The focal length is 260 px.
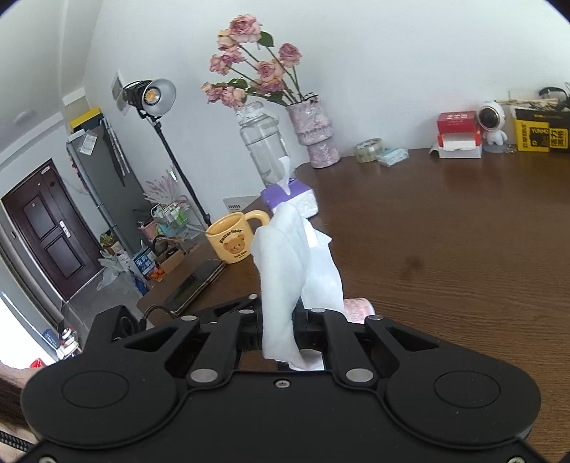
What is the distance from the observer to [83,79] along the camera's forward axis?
209.2cm

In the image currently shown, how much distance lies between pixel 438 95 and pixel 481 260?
0.529 m

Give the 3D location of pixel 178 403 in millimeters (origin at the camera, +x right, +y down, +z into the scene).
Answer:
(-22, 36, 45)

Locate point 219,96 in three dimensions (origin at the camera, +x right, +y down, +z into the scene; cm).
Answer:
(-20.8, -46.7, 79.9)

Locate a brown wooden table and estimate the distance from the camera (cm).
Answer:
(445, 249), 33.1 cm

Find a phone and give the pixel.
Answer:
(194, 287)

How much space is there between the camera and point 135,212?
2.547m

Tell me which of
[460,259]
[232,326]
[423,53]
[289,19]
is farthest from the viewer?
[289,19]

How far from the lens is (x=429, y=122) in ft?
2.063

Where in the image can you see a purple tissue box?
(292, 199)

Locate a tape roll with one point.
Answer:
[369, 150]

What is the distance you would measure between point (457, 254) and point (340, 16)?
0.722 m

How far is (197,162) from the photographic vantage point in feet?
5.010

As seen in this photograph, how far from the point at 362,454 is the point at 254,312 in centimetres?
7.3

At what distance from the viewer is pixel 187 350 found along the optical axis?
76 mm

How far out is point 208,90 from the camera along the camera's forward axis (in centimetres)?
77.6

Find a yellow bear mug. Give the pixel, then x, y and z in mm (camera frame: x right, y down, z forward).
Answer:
(233, 242), at (-96, 18, 535)

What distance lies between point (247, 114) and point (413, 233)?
49.5cm

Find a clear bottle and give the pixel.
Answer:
[262, 142]

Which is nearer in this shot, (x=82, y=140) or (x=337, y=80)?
(x=337, y=80)

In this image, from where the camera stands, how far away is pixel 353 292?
1.144 feet

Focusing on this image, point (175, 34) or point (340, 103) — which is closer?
point (340, 103)

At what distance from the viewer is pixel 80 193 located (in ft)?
10.302
